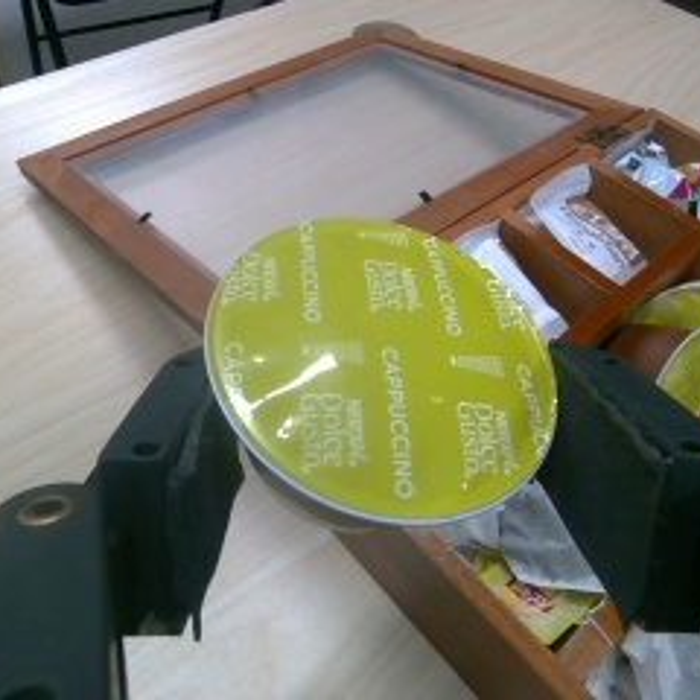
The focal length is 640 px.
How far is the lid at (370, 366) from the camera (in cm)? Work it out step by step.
True size ≈ 5.1 cm
Edges: (217, 290), (543, 453)
Size in pixels = √((543 − 217)² + (453 − 290)²) = 364 px
Depth = focal length × true size / size in pixels = 640 × 5.1 / 364 = 9.0 cm
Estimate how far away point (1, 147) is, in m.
0.347
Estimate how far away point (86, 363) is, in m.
0.263
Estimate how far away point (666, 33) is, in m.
0.493
